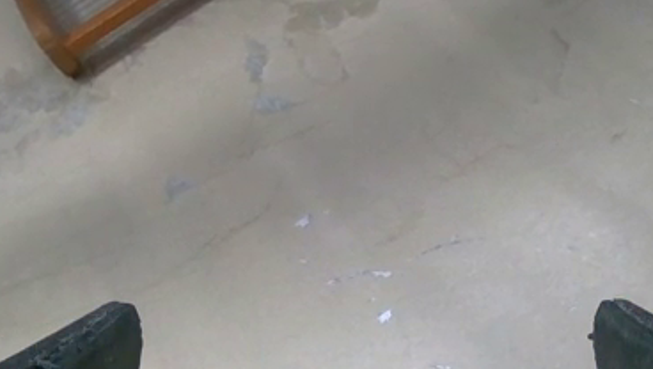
Question: Tell me the distance from the camera to the spot at pixel (x=325, y=187).
Answer: 396 mm

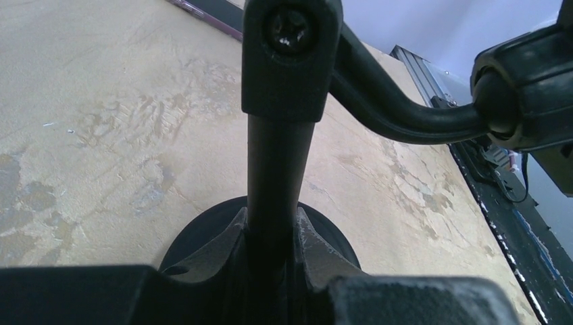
Question: Tell me the distance from the camera to the spot at pixel (x=528, y=290).
Answer: 288 mm

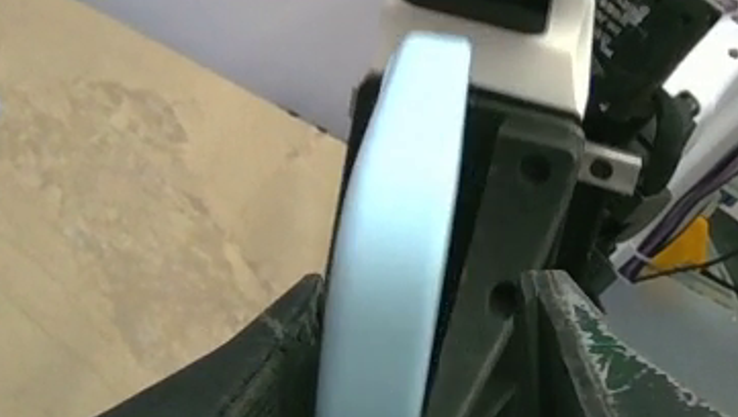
Question: Tell me the distance from the camera to the spot at pixel (x=514, y=115).
Answer: 221 mm

